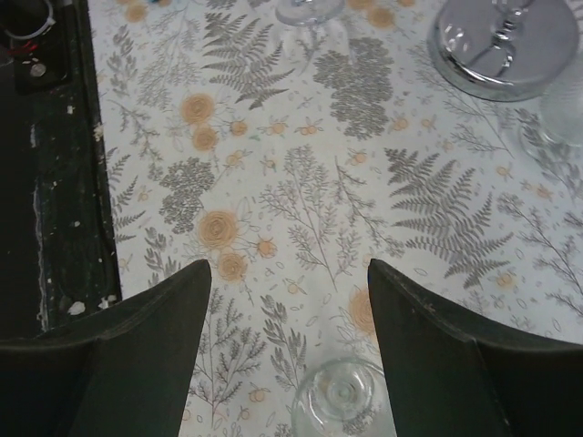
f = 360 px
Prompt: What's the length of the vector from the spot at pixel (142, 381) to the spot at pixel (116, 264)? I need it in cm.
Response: ~31.9 centimetres

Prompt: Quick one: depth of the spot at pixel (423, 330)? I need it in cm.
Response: ~8.9 centimetres

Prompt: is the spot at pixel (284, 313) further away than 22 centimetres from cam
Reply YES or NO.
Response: YES

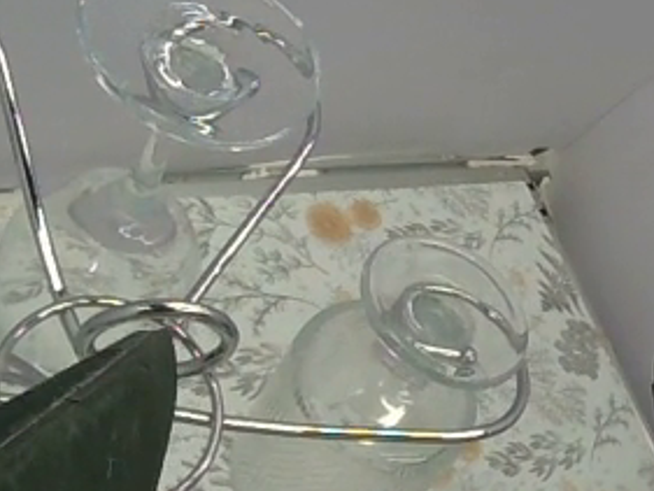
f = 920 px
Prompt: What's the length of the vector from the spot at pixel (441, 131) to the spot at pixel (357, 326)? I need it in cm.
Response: ~53.5 centimetres

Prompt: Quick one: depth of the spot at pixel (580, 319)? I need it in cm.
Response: ~82.9 centimetres

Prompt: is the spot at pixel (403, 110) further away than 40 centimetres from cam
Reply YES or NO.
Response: YES

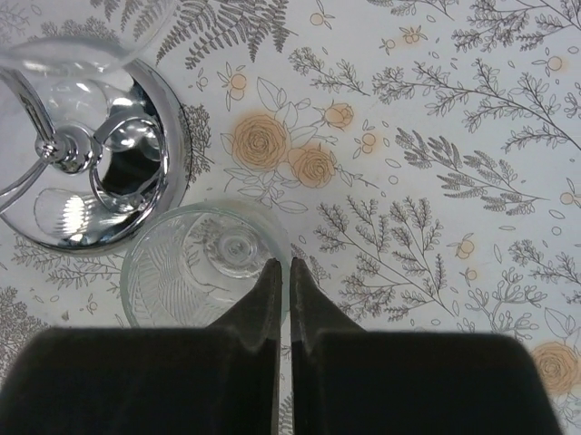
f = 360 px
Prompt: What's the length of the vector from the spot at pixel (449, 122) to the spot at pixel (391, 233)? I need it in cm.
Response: ~8.4 centimetres

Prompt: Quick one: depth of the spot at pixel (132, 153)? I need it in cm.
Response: ~23.3 centimetres

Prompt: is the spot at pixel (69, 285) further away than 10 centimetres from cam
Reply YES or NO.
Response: YES

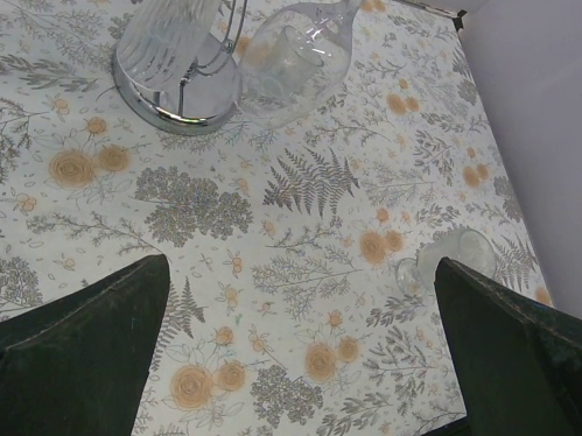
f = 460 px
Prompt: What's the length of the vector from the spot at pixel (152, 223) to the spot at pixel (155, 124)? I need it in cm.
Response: ~11.3 centimetres

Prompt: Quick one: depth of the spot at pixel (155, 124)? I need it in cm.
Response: ~50.2 centimetres

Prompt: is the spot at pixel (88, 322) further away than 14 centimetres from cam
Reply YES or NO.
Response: NO

